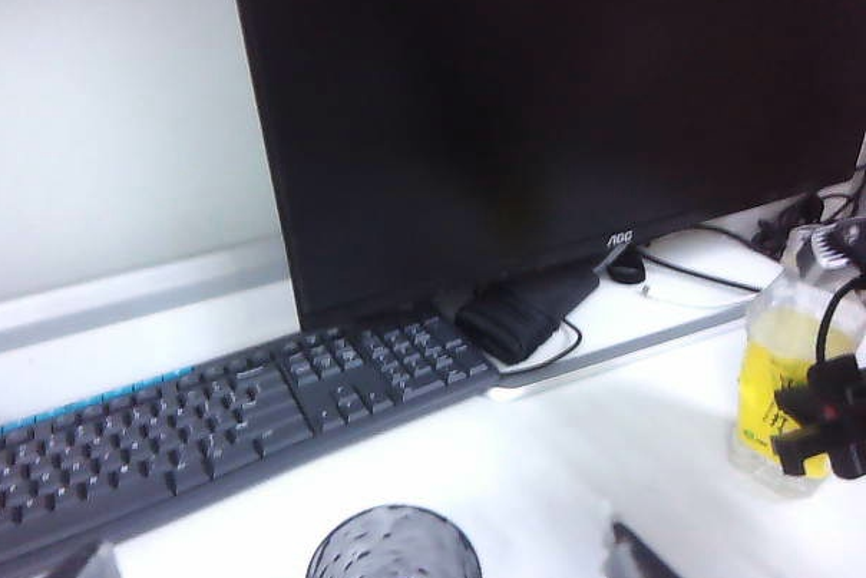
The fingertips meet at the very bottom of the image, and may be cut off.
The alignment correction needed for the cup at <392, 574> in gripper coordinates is 0.7cm left and 21.7cm down.
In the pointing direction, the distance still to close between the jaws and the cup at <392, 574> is 16.3cm.
